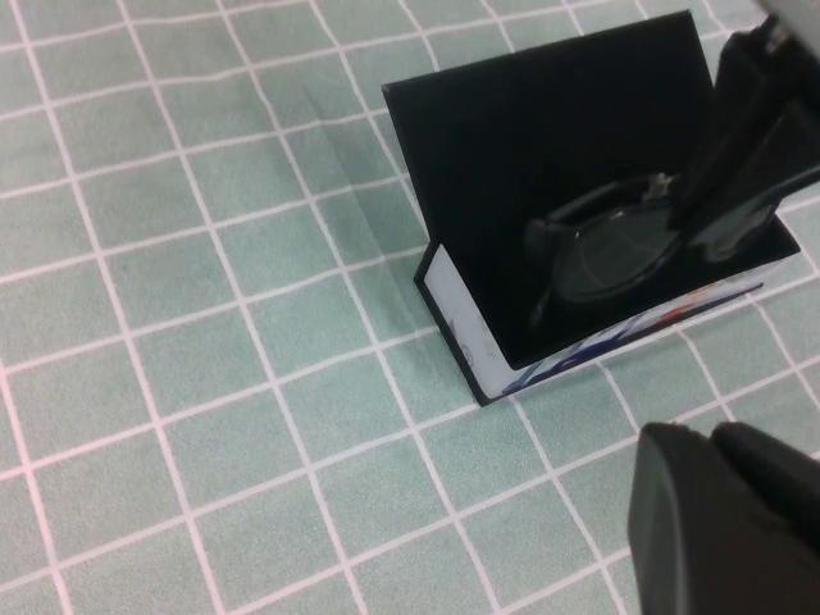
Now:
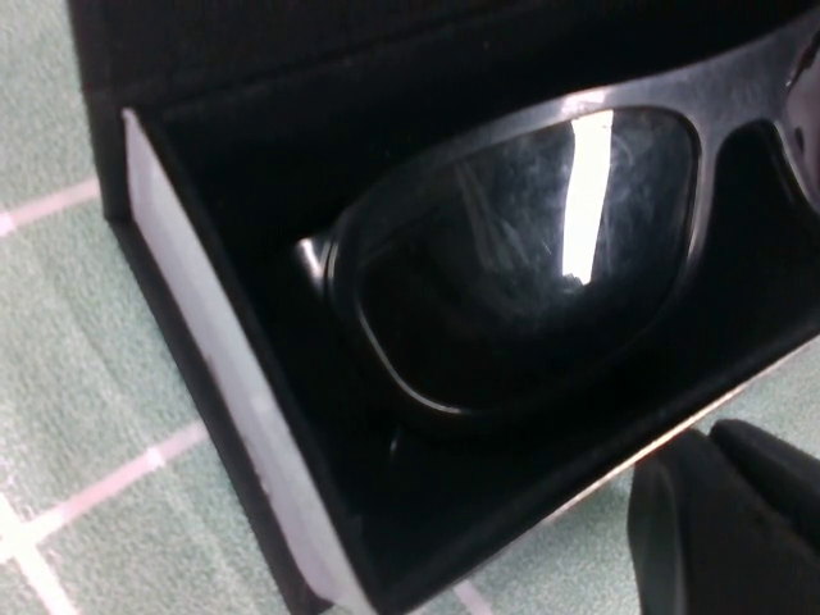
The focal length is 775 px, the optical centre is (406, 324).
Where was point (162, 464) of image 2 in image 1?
[419, 336]
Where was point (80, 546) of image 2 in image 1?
[393, 353]
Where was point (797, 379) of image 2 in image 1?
[663, 363]
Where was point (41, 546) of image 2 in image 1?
[382, 351]
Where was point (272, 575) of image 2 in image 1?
[449, 378]
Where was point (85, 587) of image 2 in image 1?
[393, 365]
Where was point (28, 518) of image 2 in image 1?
[380, 342]
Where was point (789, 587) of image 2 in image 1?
on the gripper
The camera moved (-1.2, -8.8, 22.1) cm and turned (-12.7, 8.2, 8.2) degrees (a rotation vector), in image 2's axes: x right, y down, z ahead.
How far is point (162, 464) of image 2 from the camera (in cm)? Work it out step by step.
Same point in image 1: (419, 336)
Lens distortion: small
Corrected for the turn = (419, 336) rotated by (12.7, -8.2, -8.2) degrees = (296, 168)
Disparity in y = 168 − 464 = -296 px
Pixels from centre = 168 − 324 = -156 px
Depth = (focal length × move down − pixels from centre × move ahead) ÷ disparity = (775 × (-8.8) − (-156) × 22.1) ÷ (-296) = (-6820 − (-3447.6)) ÷ (-296) = -3372.4 ÷ (-296) = 11.4 cm
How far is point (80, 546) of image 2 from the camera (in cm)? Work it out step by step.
Same point in image 1: (393, 353)
Lens distortion: small
Corrected for the turn = (393, 353) rotated by (12.7, -8.2, -8.2) degrees = (272, 189)
Disparity in y = 189 − 546 = -357 px
Pixels from centre = 189 − 324 = -135 px
Depth = (focal length × move down − pixels from centre × move ahead) ÷ disparity = (775 × (-8.8) − (-135) × 22.1) ÷ (-357) = (-6820 − (-2983.5)) ÷ (-357) = -3836.5 ÷ (-357) = 10.7 cm
